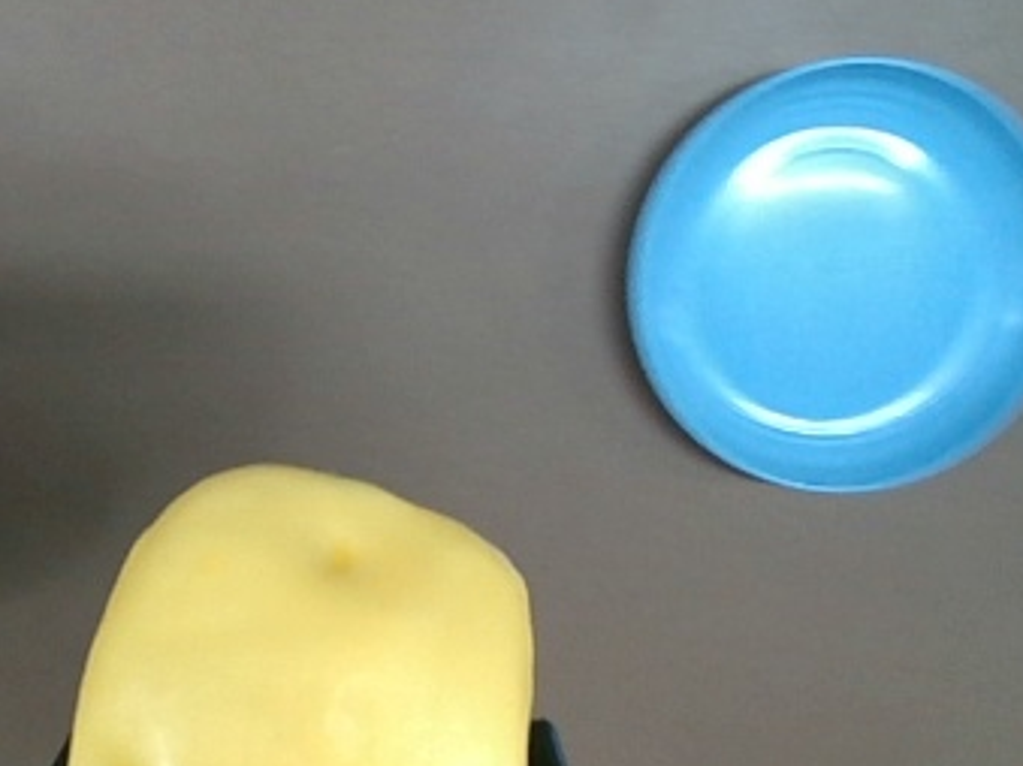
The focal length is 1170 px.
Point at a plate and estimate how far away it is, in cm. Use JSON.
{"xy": [855, 254], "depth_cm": 53.9}
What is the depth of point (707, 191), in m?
0.530
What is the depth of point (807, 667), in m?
0.577
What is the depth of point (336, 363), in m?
0.557
